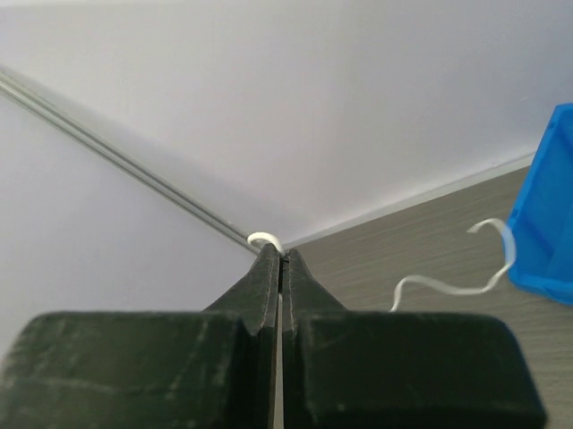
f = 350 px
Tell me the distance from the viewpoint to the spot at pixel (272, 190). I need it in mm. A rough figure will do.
836 mm.
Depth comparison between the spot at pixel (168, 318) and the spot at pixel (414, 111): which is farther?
The spot at pixel (414, 111).
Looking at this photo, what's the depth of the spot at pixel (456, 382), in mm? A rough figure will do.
31 mm.
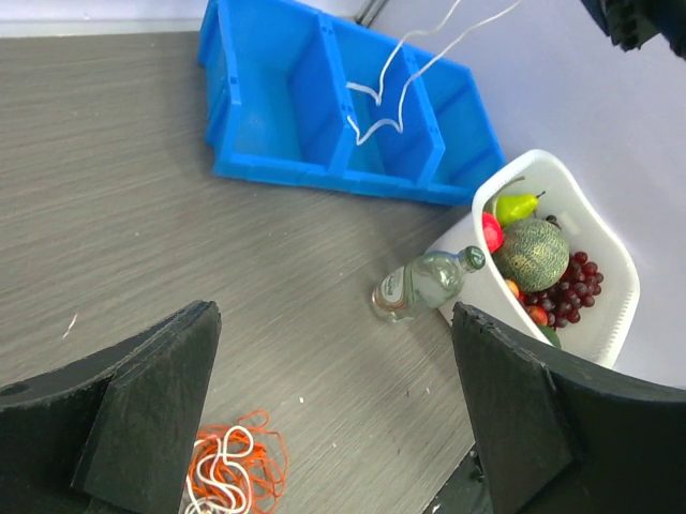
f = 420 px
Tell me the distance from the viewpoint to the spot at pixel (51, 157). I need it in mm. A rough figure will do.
431 mm.
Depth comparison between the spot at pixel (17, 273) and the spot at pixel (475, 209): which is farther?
The spot at pixel (475, 209).
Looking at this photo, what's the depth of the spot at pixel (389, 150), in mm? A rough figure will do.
679 mm.
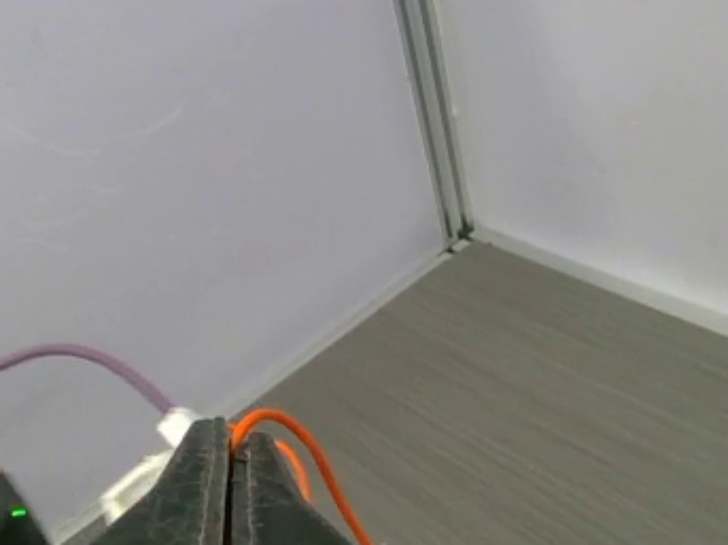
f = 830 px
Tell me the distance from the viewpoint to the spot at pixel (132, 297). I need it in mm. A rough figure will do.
823 mm.
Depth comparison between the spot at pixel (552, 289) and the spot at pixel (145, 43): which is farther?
The spot at pixel (552, 289).
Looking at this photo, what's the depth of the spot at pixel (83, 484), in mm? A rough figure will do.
850 mm.
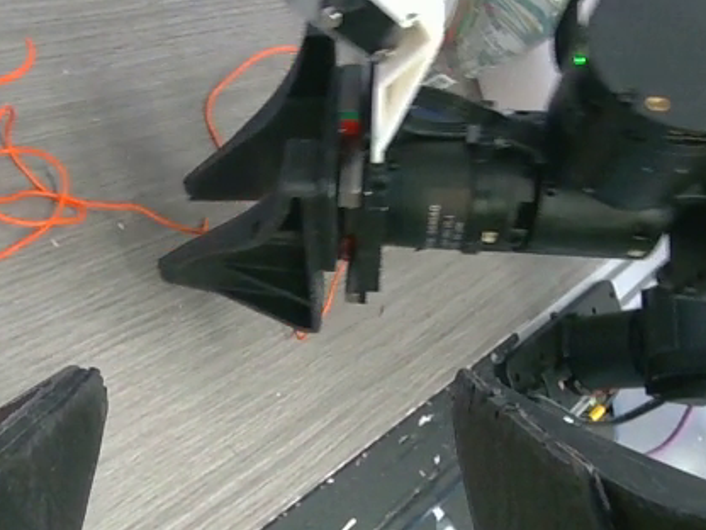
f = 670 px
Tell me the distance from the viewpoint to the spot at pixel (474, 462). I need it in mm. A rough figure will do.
130 mm.
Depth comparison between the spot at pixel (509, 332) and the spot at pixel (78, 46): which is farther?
The spot at pixel (509, 332).
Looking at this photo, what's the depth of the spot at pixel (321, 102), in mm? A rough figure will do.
277 mm.
